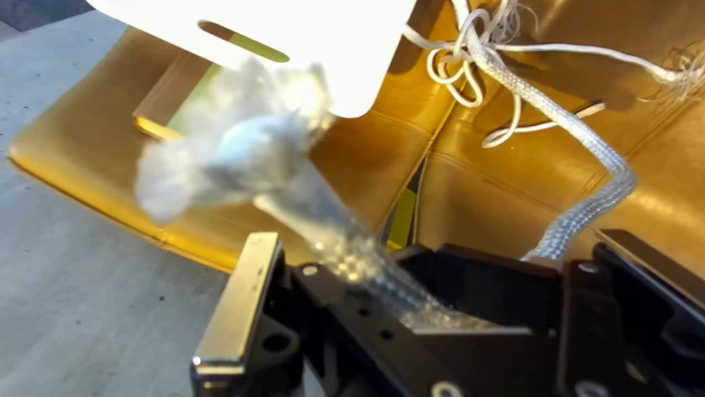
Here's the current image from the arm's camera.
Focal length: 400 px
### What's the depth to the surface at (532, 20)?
Around 0.427 m.

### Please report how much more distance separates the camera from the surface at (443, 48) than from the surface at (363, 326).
Around 0.372 m.

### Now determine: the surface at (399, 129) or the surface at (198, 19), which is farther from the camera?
The surface at (399, 129).

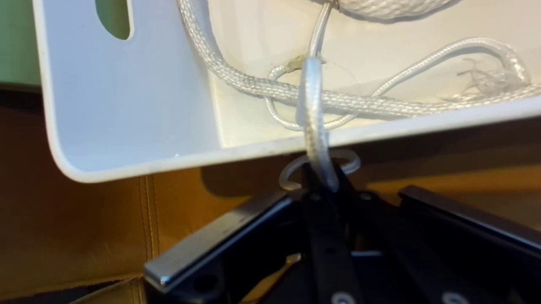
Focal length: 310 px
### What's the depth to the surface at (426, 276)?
Around 0.075 m.

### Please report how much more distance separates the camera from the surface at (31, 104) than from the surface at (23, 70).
Around 0.032 m.

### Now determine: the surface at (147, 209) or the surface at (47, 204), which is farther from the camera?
The surface at (147, 209).

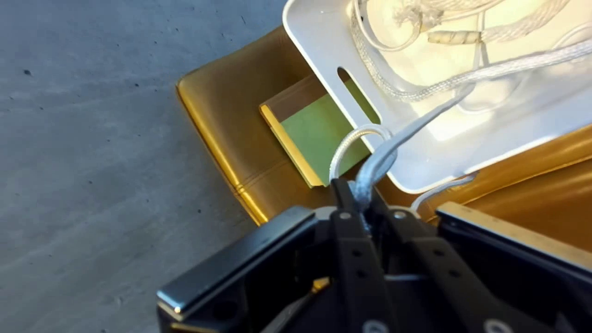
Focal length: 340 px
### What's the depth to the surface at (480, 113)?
Around 0.497 m.

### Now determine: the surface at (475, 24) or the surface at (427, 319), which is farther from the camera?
The surface at (475, 24).

